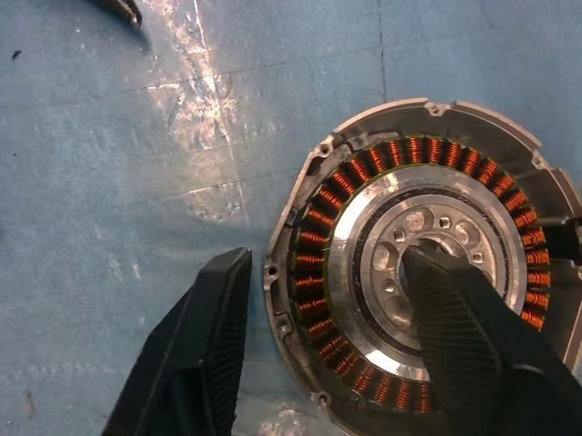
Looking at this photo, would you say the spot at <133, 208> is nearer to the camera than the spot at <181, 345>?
no
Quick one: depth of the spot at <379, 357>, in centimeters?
10.3 centimeters
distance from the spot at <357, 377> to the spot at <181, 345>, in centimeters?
5.9 centimeters
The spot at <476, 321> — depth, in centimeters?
6.6 centimeters
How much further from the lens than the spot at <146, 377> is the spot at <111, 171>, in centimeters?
5.4 centimeters
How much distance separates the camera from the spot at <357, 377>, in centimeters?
10.2 centimeters
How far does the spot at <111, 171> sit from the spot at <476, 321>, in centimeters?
10.9 centimeters
